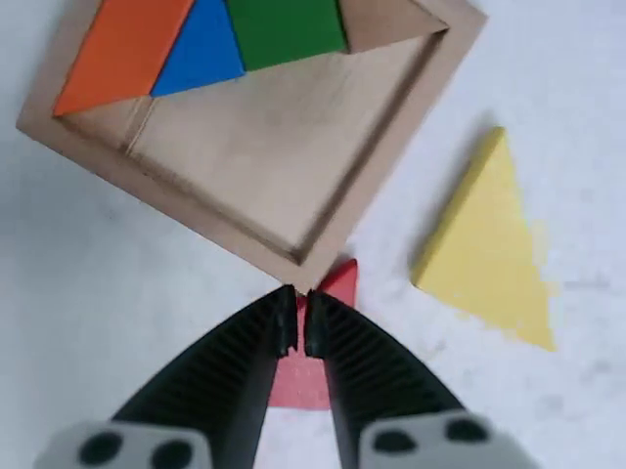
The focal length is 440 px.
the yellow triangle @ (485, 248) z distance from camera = 17 cm
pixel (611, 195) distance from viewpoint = 18 cm
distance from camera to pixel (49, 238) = 18 cm
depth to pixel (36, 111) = 15 cm
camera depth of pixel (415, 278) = 18 cm
